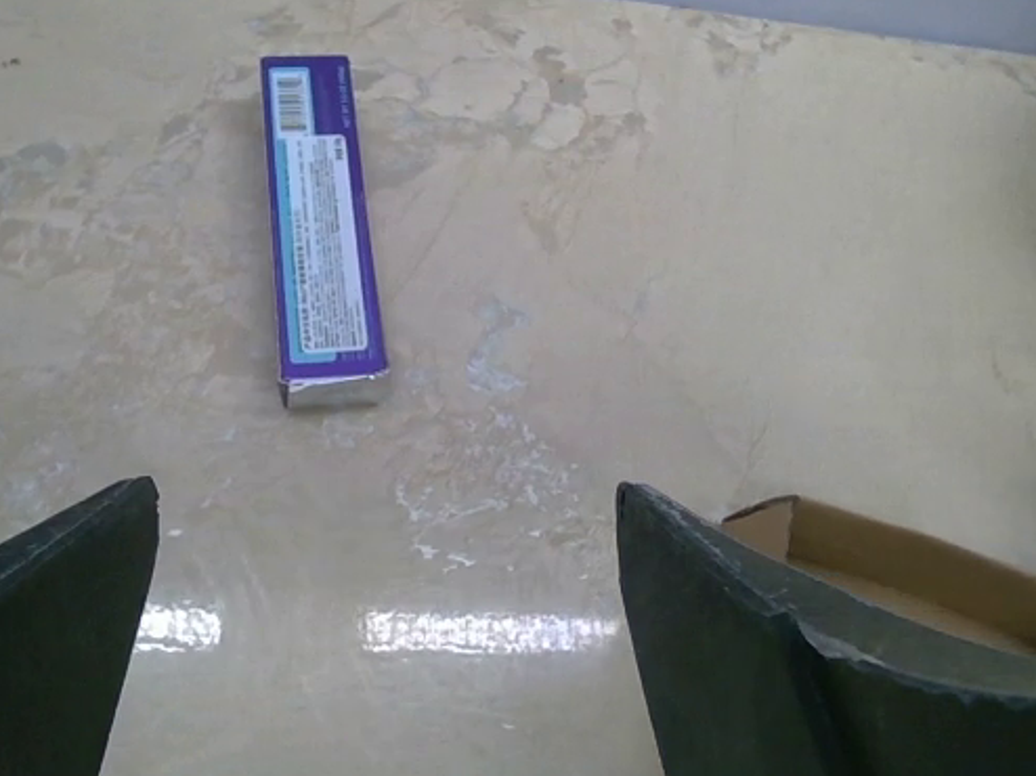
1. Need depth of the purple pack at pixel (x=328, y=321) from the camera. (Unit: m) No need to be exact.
About 0.38 m.
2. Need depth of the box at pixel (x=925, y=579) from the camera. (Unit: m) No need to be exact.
About 0.39 m.
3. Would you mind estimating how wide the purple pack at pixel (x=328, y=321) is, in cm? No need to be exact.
About 5 cm.
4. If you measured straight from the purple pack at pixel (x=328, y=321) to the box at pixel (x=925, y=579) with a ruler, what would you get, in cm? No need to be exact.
About 31 cm.
